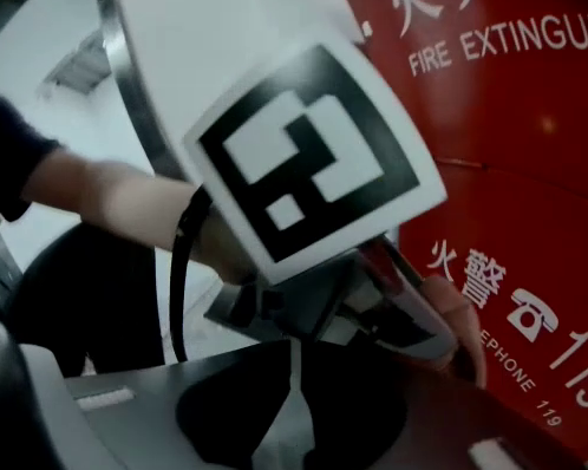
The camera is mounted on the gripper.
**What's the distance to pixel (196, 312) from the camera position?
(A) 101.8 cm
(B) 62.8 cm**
B

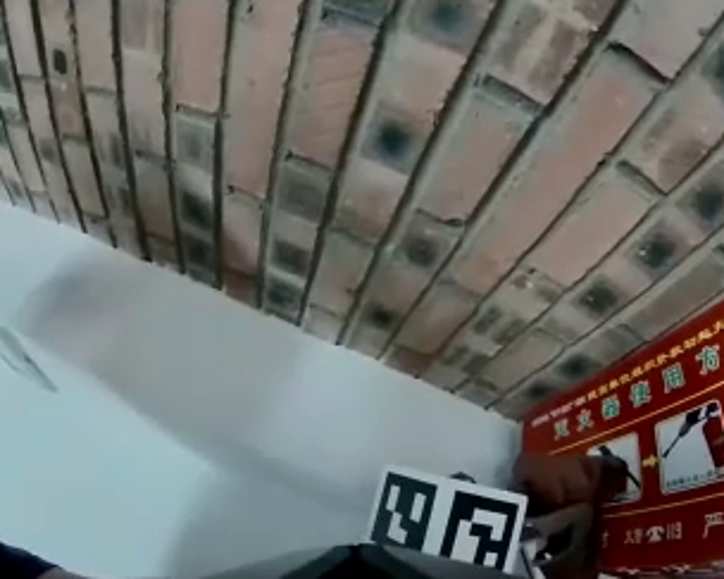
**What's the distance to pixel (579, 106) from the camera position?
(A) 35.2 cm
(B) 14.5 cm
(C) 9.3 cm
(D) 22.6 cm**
D

